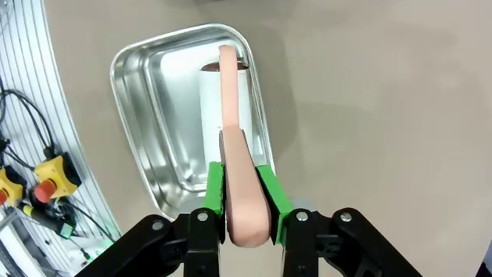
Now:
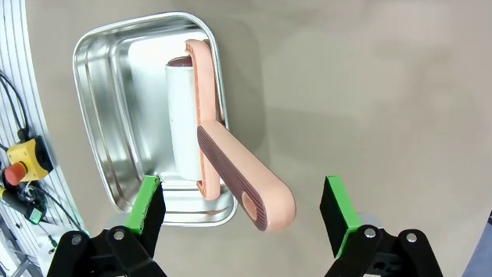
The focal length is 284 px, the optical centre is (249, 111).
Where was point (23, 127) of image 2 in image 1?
[48, 145]
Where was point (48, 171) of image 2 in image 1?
[77, 186]
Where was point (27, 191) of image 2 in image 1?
[56, 207]
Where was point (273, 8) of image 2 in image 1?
[294, 12]
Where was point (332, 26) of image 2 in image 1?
[349, 24]
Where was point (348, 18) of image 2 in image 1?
[363, 16]
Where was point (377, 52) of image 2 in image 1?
[391, 45]
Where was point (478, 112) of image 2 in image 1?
[486, 91]
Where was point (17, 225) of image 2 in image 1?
[46, 242]
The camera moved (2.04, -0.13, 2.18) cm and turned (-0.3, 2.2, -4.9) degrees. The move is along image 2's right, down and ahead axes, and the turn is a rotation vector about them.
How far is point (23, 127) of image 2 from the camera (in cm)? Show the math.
In image 1: (48, 145)
Lens distortion: too large to triangulate
Depth by eye: about 46.6 cm
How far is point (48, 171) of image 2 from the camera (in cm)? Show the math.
In image 1: (77, 186)
Lens distortion: too large to triangulate
Depth by eye: about 47.4 cm
